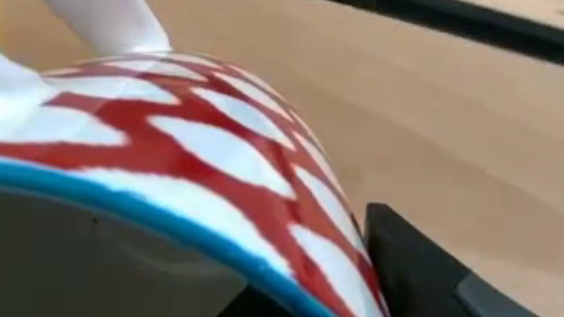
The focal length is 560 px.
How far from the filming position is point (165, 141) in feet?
0.232

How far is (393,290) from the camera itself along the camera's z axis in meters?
0.074

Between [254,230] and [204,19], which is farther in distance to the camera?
[204,19]

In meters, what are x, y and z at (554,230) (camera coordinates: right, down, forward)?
(0.094, 0.025, 0.190)

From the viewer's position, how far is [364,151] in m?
0.188

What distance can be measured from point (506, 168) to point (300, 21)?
8.7 cm

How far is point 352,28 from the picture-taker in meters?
0.187

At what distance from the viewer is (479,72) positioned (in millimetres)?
190

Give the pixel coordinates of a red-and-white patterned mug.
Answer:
(78, 185)

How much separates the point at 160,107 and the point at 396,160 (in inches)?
4.78

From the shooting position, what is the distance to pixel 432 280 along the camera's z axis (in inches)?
2.92

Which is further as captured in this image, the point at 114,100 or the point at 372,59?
the point at 372,59

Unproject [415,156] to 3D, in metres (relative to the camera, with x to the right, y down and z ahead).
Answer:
(0.046, -0.001, 0.189)

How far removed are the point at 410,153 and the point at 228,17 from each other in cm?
7.7

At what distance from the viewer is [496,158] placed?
0.190 metres

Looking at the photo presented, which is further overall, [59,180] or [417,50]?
[417,50]

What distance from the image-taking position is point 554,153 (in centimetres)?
19.1

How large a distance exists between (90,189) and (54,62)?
14.3cm
